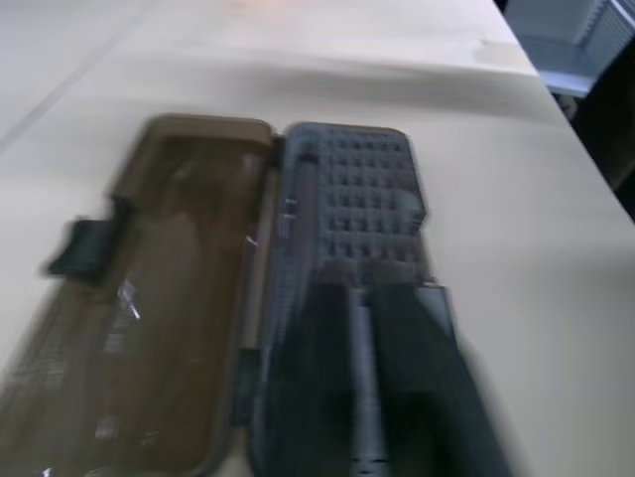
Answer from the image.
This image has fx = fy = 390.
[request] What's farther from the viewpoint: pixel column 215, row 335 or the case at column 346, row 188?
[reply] The case at column 346, row 188
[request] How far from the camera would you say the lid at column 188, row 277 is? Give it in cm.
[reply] About 17.9 centimeters
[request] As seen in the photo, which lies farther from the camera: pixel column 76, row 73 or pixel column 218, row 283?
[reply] Pixel column 76, row 73
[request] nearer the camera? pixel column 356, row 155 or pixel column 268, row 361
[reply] Pixel column 268, row 361
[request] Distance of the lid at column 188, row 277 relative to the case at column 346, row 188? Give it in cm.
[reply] About 9.3 centimeters
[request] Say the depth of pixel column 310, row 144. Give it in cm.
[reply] About 23.3 centimeters
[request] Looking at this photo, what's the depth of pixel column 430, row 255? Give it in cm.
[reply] About 20.6 centimeters
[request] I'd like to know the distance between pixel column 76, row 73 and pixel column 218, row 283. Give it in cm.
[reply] About 24.6 centimeters
